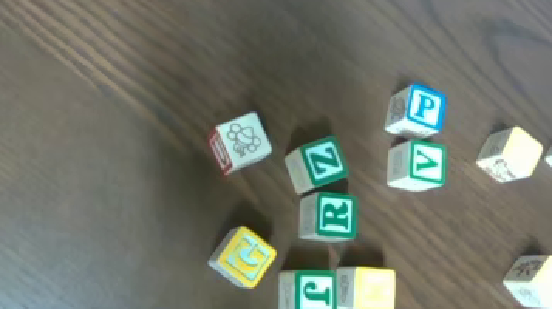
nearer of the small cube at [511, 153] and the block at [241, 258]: block
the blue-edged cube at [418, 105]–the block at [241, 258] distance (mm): 176
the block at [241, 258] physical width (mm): 34
